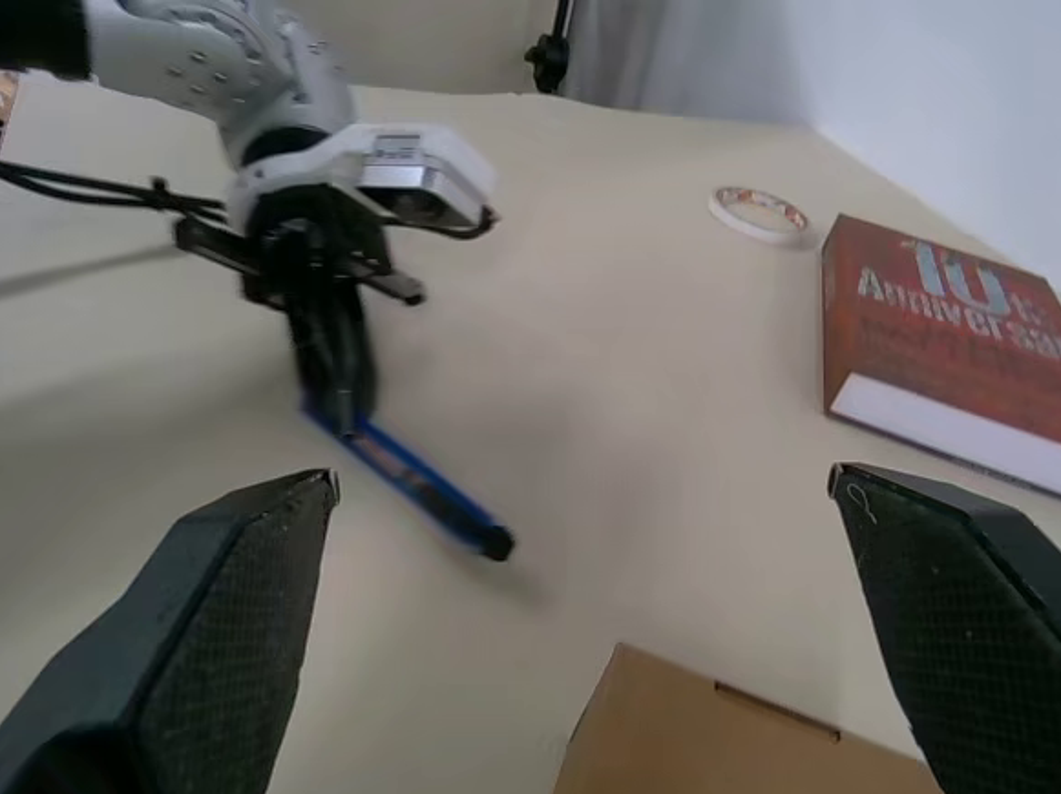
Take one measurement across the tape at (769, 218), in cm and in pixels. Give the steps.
Actual size ≈ 8.8 cm
Endpoints: (710, 199), (807, 231)
Size in the image = √((807 − 710)² + (231 − 199)²) = 102 px
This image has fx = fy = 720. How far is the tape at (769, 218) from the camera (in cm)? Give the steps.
Depth = focal length × actual size ÷ size in the image = 720 × 8.8 ÷ 102 = 62.1 cm
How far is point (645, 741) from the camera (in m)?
0.177
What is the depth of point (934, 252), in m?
0.565
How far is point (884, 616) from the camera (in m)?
0.089
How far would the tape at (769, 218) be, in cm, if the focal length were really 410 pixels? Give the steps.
Depth = focal length × actual size ÷ size in the image = 410 × 8.8 ÷ 102 = 35.4 cm
